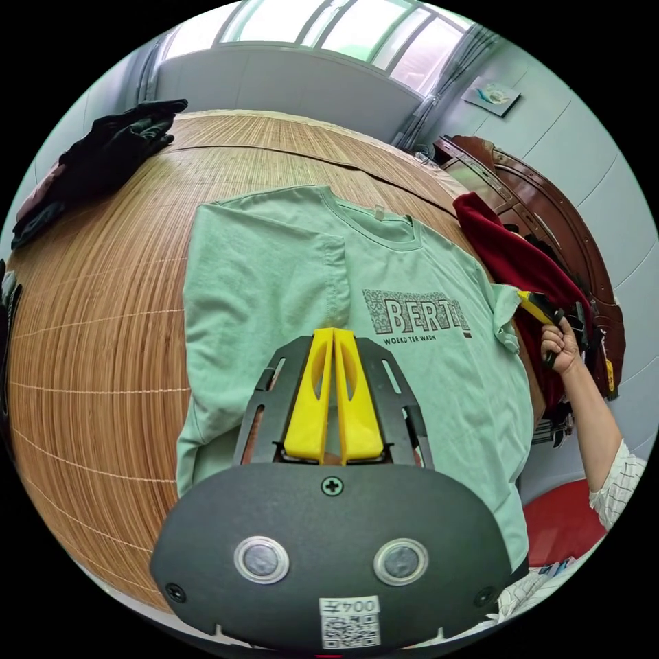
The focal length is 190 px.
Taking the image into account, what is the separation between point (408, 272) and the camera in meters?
0.303

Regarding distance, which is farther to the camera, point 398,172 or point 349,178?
point 398,172

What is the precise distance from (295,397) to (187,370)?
11.4cm

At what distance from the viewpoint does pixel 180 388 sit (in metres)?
0.134

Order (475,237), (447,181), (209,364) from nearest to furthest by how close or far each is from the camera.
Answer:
(209,364), (475,237), (447,181)

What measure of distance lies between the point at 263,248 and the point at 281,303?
8.2 centimetres

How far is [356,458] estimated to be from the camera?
0.197ft

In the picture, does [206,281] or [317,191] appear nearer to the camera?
[206,281]

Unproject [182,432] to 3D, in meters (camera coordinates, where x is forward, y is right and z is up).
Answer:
(0.109, -0.112, -0.073)

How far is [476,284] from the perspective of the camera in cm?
40.1

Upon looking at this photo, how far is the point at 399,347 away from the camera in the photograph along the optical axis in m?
0.232

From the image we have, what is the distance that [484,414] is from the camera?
0.240 m

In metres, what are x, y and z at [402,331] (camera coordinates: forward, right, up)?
(0.247, 0.095, 0.007)

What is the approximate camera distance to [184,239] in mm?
188

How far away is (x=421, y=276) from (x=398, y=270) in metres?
0.052

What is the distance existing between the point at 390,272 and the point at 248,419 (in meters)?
0.285

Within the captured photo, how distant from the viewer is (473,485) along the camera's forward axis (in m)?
0.179

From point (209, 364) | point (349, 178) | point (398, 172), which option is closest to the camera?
point (209, 364)

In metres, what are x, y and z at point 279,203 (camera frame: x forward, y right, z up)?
(0.264, -0.085, 0.214)

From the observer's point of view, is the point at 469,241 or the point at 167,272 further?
the point at 469,241

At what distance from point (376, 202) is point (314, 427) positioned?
19.66 inches

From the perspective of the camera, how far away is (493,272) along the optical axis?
1.688 feet

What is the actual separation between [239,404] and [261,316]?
0.282 feet
